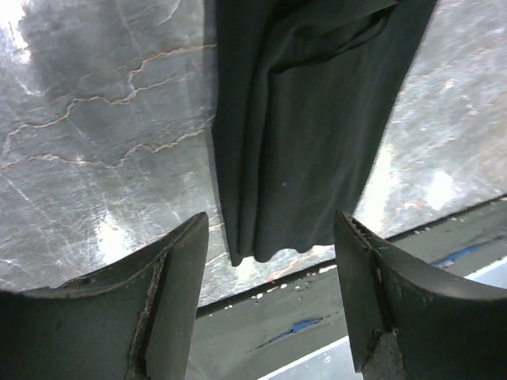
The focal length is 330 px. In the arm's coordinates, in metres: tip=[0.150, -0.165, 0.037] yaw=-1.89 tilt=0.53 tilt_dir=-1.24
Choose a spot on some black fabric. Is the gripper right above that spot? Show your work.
Black fabric: at (316, 50)
Spot straight below the gripper: (247, 188)
Gap right in the image ≈ 0.035 m
Gap up in the image ≈ 0.065 m
Image right, in the arm's axes = (cos(yaw), sin(yaw)) = (cos(-1.89), sin(-1.89)) = (-0.314, -0.949)
Image up, in the arm's axes = (-sin(yaw), cos(yaw)) = (0.949, -0.314)
Move = gap right * image right + gap up * image up = 0.035 * (-0.314, -0.949) + 0.065 * (0.949, -0.314) = (0.051, -0.054) m
New position = tip + move = (0.150, -0.165) + (0.051, -0.054) = (0.201, -0.219) m
Distance to move = sqrt(0.051^2 + (-0.054)^2) = 0.074 m
Lined up (within 0.02 m)? 0.074 >= 0.02, so no
